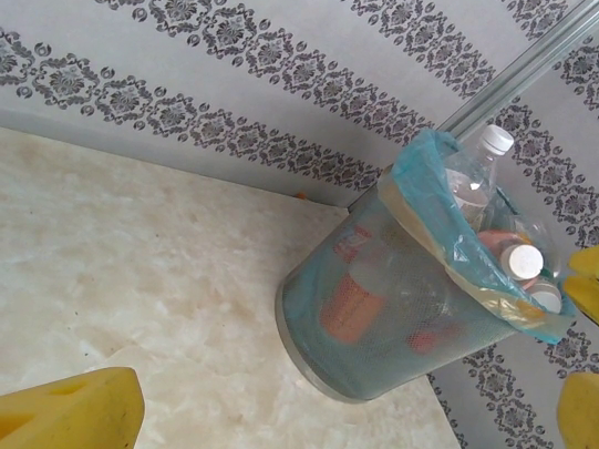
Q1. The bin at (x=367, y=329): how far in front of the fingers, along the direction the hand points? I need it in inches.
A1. 13.0 inches.

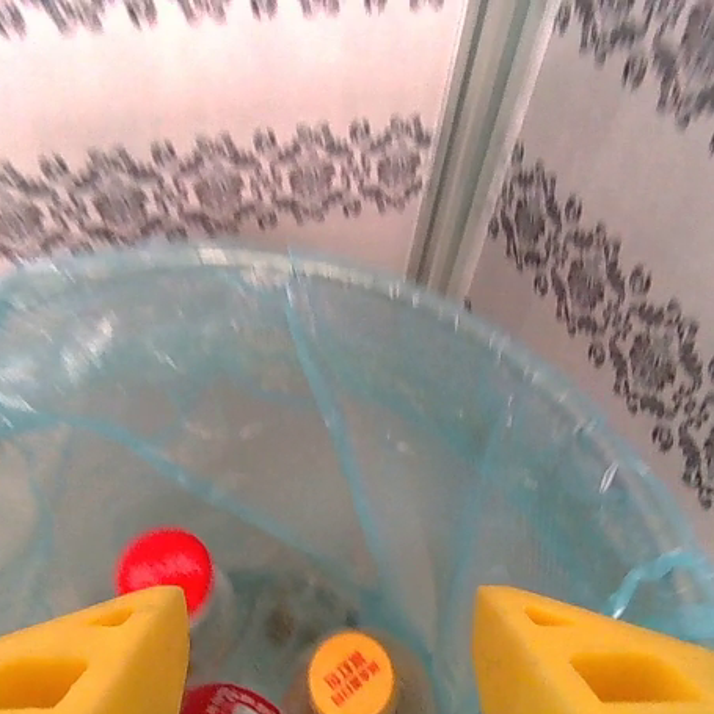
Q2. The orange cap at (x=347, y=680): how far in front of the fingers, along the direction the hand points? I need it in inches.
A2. 2.9 inches.

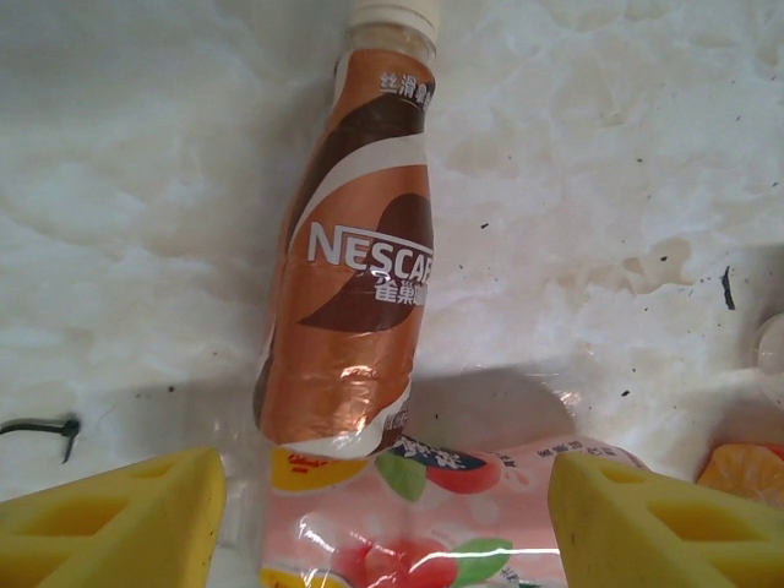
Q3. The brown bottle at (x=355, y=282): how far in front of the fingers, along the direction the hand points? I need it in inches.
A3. 2.7 inches.

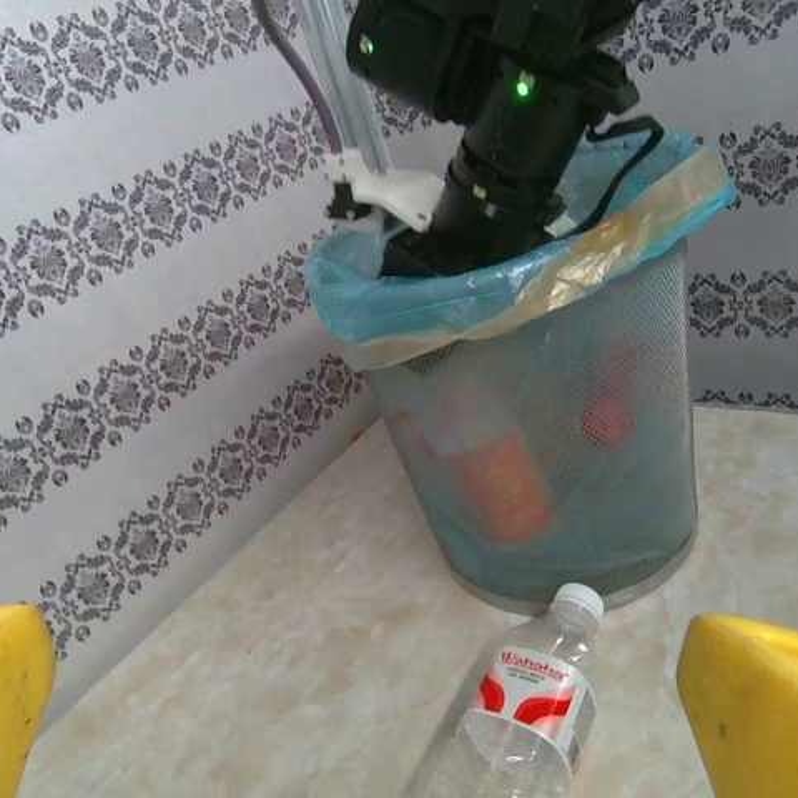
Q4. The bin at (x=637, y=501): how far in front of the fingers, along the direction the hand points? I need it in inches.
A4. 11.7 inches.

